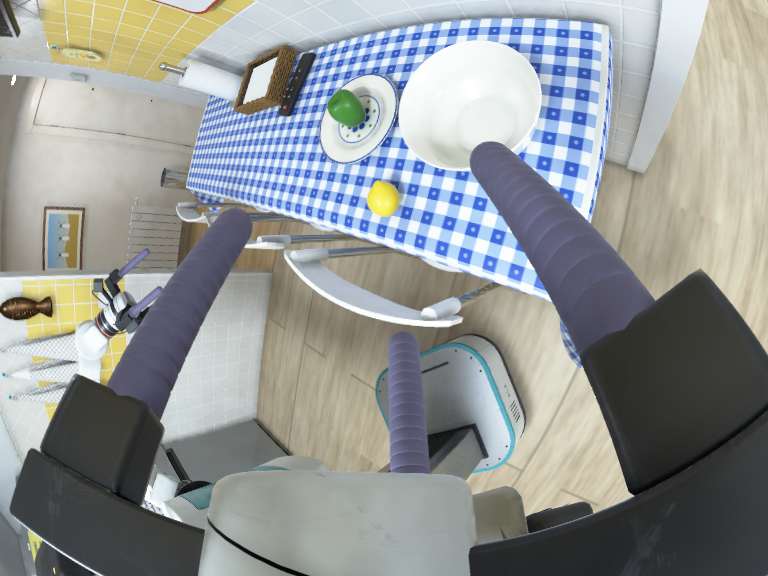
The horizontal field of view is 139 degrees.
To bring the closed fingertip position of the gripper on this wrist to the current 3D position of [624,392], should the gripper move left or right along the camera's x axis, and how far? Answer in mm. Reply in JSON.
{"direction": "right", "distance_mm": 36}

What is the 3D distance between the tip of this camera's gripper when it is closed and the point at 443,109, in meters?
0.450

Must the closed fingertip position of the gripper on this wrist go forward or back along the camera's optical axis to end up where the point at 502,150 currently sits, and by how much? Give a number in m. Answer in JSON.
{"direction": "back", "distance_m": 0.048}

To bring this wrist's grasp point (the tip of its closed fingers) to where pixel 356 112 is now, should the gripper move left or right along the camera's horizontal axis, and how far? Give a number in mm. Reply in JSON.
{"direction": "left", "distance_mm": 49}

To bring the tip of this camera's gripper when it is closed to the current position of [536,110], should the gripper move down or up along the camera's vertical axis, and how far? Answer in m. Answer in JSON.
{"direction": "up", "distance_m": 0.225}

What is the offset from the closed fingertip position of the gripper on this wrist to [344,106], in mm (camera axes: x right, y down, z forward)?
(-70, -325, 389)

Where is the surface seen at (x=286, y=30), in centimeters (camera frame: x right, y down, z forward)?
(-26.0, -68.6, 61.7)

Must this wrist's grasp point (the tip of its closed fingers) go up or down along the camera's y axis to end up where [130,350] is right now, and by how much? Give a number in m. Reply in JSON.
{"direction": "down", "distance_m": 0.035}

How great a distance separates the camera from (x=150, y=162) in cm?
239.1

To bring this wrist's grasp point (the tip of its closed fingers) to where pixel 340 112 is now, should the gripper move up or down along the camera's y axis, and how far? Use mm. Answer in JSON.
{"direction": "up", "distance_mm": 317}

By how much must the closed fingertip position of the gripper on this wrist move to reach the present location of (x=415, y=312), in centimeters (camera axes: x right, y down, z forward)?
(6.0, 6.2, 41.0)

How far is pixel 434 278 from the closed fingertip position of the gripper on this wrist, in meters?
1.227

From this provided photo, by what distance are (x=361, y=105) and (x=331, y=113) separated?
63mm

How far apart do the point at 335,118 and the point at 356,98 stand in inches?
2.27

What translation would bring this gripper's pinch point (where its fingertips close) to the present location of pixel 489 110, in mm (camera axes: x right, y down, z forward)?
(176, -270, 300)

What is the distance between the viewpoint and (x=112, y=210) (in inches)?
87.80

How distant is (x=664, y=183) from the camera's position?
30.24 inches

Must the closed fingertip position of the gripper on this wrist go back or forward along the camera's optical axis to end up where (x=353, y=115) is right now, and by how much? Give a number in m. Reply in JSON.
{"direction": "forward", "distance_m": 0.409}

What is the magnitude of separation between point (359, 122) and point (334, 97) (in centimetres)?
7.4

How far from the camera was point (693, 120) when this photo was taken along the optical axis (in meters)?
0.646
